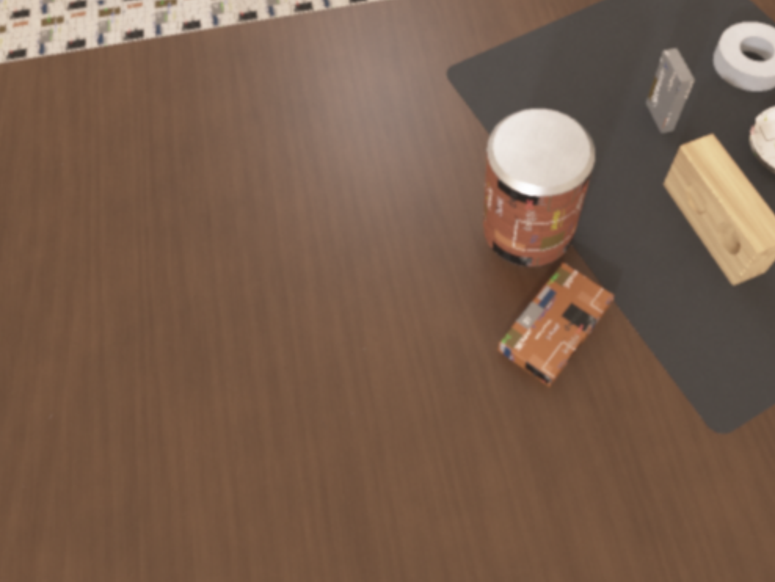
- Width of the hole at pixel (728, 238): 3 cm
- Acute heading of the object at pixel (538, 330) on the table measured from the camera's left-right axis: 50 degrees
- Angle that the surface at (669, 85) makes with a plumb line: 0 degrees
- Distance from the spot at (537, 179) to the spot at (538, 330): 12 cm
